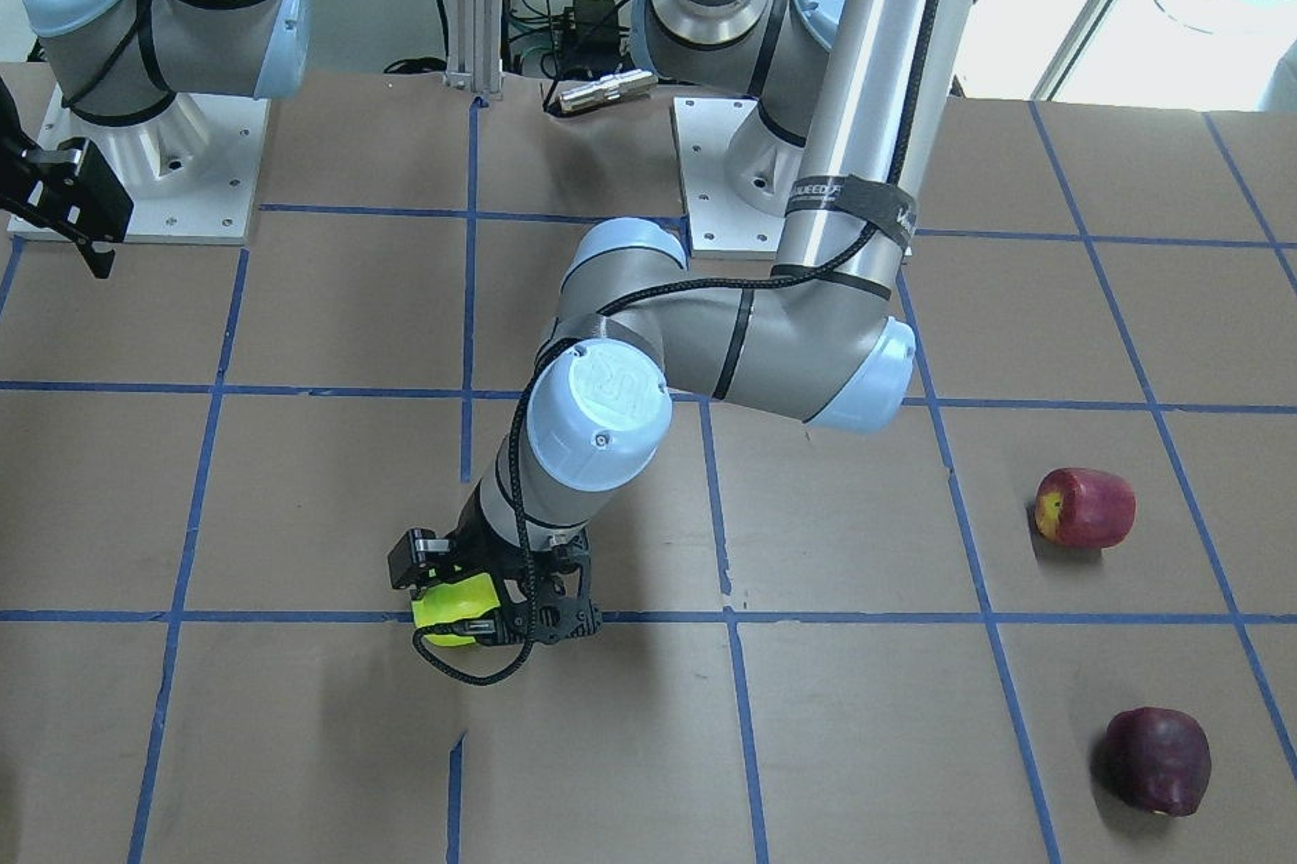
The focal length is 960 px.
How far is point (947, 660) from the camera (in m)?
0.855
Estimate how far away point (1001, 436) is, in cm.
97.9
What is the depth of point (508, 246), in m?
1.076
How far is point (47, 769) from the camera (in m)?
0.771
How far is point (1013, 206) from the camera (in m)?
1.146
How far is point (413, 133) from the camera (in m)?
1.153
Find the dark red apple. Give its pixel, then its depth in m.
(1161, 758), 0.750 m
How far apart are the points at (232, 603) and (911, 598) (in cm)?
61.2
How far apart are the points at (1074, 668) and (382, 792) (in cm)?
61.5
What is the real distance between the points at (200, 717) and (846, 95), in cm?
67.0
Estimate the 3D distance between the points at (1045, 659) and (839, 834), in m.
0.260
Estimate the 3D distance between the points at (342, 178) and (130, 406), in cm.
36.2
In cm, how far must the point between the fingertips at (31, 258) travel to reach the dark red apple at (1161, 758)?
89.5
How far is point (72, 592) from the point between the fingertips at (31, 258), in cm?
34.8
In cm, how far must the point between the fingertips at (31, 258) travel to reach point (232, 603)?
35.2
